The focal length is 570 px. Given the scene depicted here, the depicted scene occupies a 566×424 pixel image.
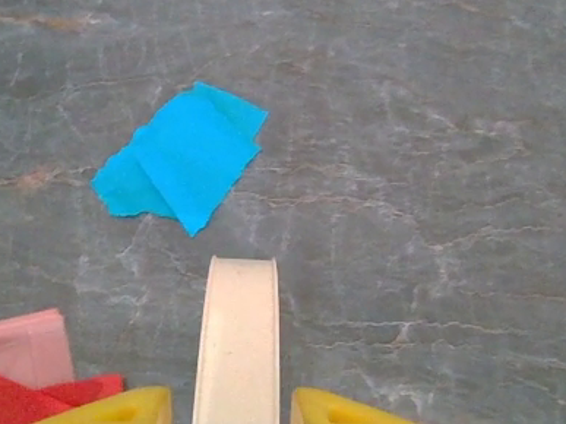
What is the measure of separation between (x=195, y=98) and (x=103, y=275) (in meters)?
0.108

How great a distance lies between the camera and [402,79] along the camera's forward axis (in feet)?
1.083

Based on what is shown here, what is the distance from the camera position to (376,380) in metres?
0.264

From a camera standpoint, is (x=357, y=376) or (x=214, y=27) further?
(x=214, y=27)

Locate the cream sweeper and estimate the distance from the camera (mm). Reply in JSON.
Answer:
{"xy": [242, 337], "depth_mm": 171}

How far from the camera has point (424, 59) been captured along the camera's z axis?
33.8 cm

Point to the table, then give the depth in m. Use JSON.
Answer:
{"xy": [461, 146], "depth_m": 0.318}

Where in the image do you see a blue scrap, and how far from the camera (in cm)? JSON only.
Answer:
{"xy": [183, 154], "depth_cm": 29.3}

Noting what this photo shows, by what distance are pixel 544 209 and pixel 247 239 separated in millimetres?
156

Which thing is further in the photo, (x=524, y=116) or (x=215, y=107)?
(x=524, y=116)

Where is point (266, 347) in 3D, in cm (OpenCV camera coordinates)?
(-0.5, 4.0, 17.1)

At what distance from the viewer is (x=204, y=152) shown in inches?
11.61

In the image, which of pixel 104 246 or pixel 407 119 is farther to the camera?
pixel 407 119

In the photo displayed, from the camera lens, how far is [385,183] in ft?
0.994

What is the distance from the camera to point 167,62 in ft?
1.036

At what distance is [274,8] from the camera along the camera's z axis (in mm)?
340

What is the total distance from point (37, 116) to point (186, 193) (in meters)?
0.093

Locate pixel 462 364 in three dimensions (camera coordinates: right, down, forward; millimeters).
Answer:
(82, 70, 272)

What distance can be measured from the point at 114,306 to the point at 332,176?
127 millimetres

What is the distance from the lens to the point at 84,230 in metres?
0.273
